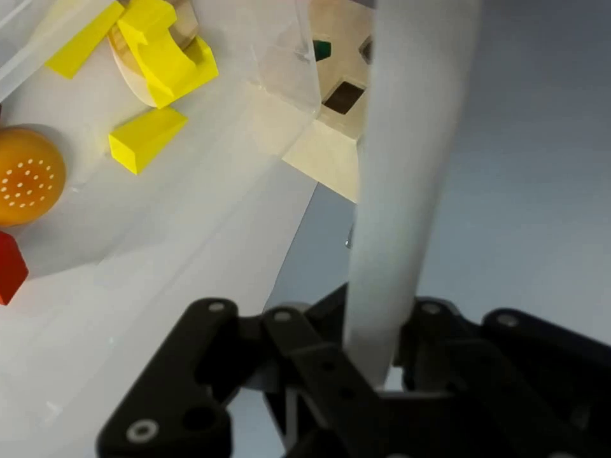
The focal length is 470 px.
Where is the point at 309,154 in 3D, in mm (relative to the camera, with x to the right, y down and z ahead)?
(4, -83, 518)

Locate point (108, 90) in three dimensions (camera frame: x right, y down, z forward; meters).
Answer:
(-0.149, -0.105, 0.348)

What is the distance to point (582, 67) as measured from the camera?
62.5 centimetres

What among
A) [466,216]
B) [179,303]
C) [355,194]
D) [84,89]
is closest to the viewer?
[84,89]

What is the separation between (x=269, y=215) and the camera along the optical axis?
696mm

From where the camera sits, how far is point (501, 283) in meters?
0.729

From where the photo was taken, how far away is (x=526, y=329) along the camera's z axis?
0.117 m

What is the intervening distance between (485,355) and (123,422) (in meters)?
0.074

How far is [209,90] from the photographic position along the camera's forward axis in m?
0.426

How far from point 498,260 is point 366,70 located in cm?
40.3

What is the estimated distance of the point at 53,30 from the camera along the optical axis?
27.0 centimetres

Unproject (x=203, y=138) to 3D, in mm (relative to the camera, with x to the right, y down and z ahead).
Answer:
(-102, -90, 461)

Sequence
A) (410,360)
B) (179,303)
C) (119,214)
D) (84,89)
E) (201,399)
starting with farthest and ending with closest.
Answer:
(179,303)
(119,214)
(84,89)
(410,360)
(201,399)

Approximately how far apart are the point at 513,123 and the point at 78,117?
584 millimetres

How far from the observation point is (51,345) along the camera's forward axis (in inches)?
18.05

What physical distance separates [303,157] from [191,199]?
0.134m

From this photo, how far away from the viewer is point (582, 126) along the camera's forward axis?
644 mm

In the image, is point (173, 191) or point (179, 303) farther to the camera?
point (179, 303)

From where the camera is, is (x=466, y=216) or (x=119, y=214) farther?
(x=466, y=216)

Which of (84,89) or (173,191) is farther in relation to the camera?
(173,191)

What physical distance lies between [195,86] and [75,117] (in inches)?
3.79

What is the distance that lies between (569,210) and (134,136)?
595mm

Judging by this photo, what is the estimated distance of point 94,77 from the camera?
0.332 m
